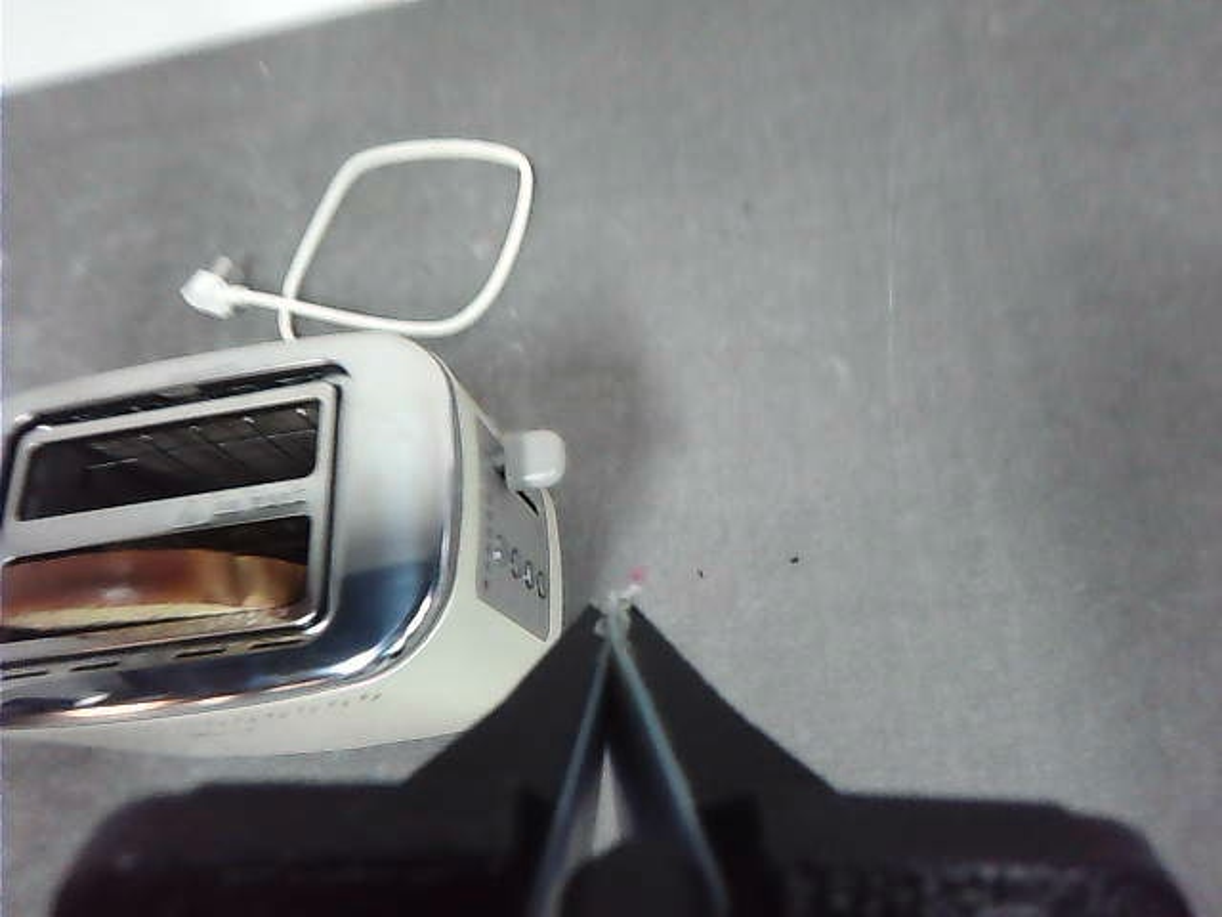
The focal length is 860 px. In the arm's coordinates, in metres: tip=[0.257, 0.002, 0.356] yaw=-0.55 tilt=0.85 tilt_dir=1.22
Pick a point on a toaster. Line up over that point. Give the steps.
Toaster: pixel (281, 545)
Where the gripper would land: (761, 802)
Offset right in the image ≈ -0.180 m
Offset up in the image ≈ 0.085 m
Image right, in the arm's axes = (cos(yaw), sin(yaw)) = (cos(-0.55), sin(-0.55)) = (0.853, -0.523)
Image up, in the arm's axes = (-sin(yaw), cos(yaw)) = (0.523, 0.853)
Move = offset right · image right + offset up · image up = -0.180 · (0.853, -0.523) + 0.085 · (0.523, 0.853) = (-0.109, 0.167) m
Target = tip + move = (0.257, 0.002) + (-0.109, 0.167) = (0.148, 0.169) m
Distance to move = √((-0.109)² + 0.167²) = 0.199 m
Already lined up (within 0.02 m)? 0.199 ≥ 0.02, so no
